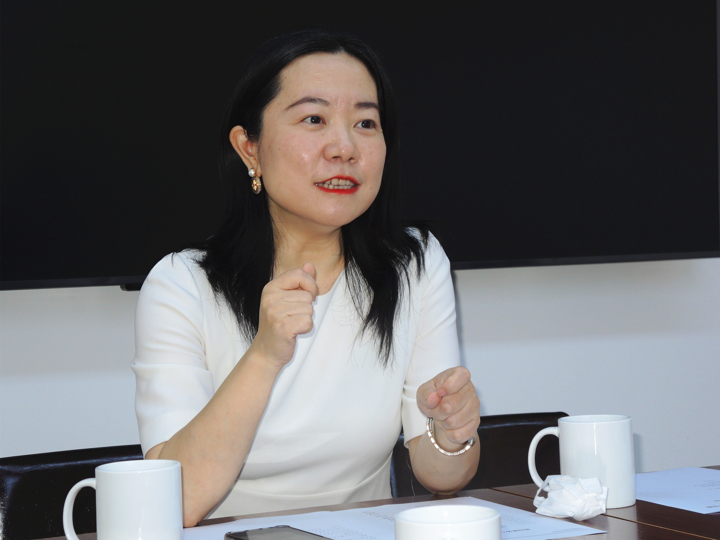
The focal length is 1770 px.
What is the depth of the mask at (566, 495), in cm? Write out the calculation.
Endpoints: (535, 495), (606, 500)
Physical span: about 7.7 cm
Span in the image = sqrt((606 - 535)^2 + (500 - 495)^2) = 71 px
Distance = focal length * physical span / span in the image = 1770 * 7.7 / 71 = 192.0 cm
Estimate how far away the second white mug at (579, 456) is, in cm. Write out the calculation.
Endpoints: (528, 461), (634, 461)
Physical span: about 11.9 cm
Span in the image = 634 - 528 = 106 px
Distance = focal length * physical span / span in the image = 1770 * 11.9 / 106 = 198.7 cm
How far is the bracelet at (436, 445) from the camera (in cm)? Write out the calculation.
Endpoints: (425, 427), (475, 441)
Physical span: about 5.5 cm
Span in the image = sqrt((475 - 425)^2 + (441 - 427)^2) = 52 px
Distance = focal length * physical span / span in the image = 1770 * 5.5 / 52 = 187.2 cm
